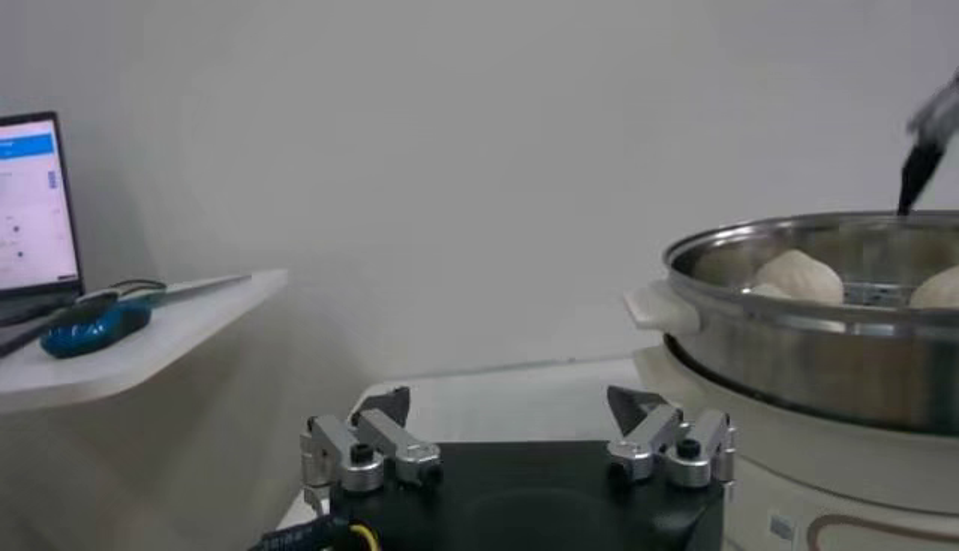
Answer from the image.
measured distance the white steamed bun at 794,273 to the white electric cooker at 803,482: 20.1 cm
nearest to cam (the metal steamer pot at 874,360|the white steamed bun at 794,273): the metal steamer pot
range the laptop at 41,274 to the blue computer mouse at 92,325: 35.4 cm
